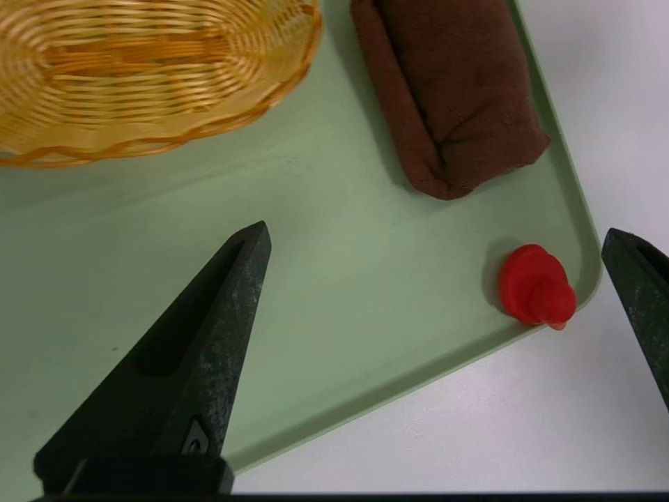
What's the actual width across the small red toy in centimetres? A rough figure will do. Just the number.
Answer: 5
